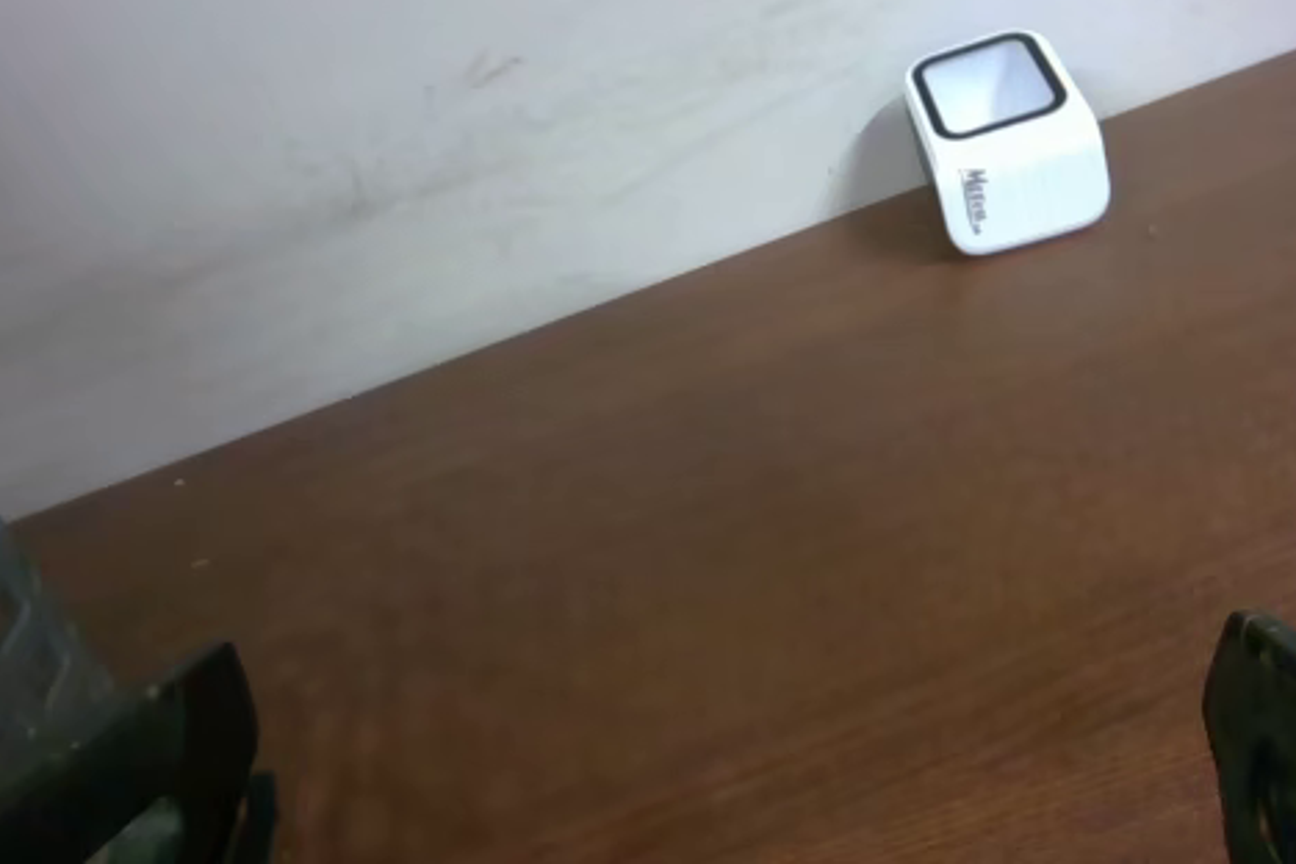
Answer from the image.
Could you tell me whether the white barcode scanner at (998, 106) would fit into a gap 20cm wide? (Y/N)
Y
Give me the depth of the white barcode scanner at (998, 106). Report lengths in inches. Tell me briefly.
The white barcode scanner at (998, 106) appears at a camera distance of 20.1in.
